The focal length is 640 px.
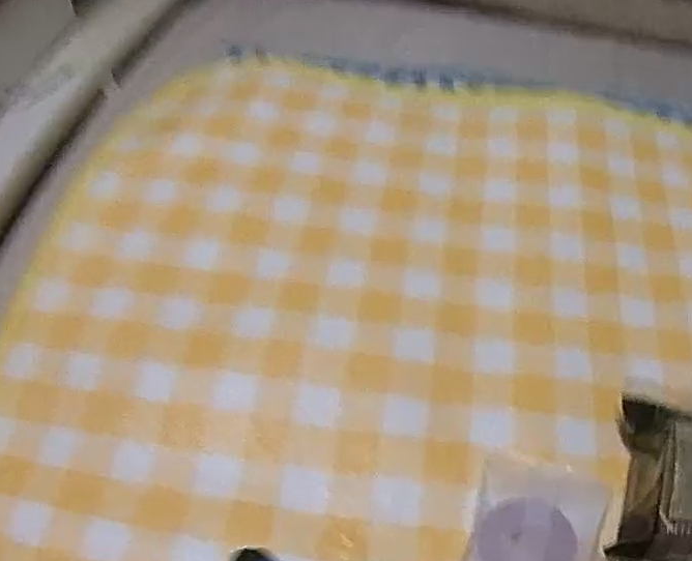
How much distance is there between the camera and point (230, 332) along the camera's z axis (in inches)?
15.38

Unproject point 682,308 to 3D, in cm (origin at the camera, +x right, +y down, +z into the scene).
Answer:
(20.7, 1.4, 36.7)

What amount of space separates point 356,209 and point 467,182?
8.1 cm

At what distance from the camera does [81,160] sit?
0.547 m

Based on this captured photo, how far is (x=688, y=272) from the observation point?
15.13 inches

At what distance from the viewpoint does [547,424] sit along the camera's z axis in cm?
33.2

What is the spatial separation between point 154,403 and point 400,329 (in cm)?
15.1

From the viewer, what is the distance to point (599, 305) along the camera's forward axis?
37.8 cm

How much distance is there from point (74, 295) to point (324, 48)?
0.322m

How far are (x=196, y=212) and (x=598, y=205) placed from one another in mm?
284

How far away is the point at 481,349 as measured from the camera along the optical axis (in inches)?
14.53

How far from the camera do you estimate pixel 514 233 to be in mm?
423

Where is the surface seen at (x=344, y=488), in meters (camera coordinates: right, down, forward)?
(-0.003, 0.105, 0.322)

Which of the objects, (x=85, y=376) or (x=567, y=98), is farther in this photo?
(x=567, y=98)

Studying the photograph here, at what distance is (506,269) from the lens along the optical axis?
405mm

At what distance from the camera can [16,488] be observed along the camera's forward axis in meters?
0.339

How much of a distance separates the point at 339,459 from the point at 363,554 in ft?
0.176

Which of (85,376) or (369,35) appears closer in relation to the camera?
(85,376)

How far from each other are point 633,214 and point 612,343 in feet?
0.370

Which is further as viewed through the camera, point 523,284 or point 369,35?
point 369,35

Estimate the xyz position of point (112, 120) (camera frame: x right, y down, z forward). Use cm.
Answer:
(-22.5, -15.4, 58.1)
